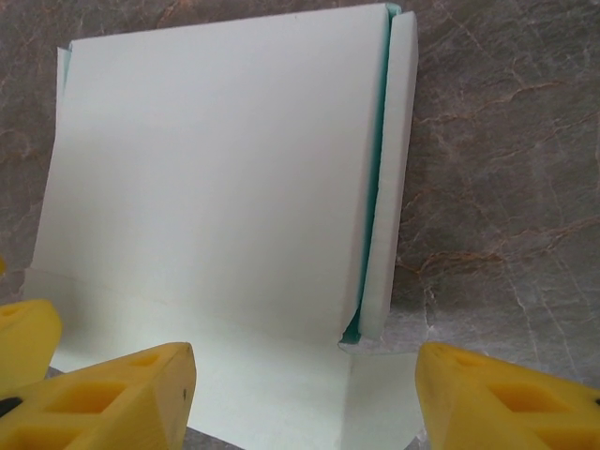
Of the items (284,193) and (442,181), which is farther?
(442,181)

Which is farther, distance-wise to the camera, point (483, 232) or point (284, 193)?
point (483, 232)

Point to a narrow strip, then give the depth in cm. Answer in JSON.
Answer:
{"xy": [389, 169], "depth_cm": 10.7}

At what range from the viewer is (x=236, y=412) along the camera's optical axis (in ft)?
0.352

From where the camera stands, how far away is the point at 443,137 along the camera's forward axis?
14.2 cm

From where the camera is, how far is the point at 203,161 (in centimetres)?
12.1

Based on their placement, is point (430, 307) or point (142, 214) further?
point (430, 307)

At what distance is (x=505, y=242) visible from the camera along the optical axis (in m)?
0.136

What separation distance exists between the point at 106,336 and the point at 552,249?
6.32 inches

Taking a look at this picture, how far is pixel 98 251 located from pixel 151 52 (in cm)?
7.7

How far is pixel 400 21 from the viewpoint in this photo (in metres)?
0.107

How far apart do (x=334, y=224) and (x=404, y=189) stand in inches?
2.32

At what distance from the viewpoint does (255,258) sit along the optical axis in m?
0.109

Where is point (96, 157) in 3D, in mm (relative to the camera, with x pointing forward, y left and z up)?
(141, 80, 25)

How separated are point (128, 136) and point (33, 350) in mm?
79

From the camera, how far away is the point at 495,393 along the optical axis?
0.226 feet

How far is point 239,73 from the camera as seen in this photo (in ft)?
0.397

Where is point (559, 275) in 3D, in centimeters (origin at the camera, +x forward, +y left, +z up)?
(12.9, -9.1, -1.9)
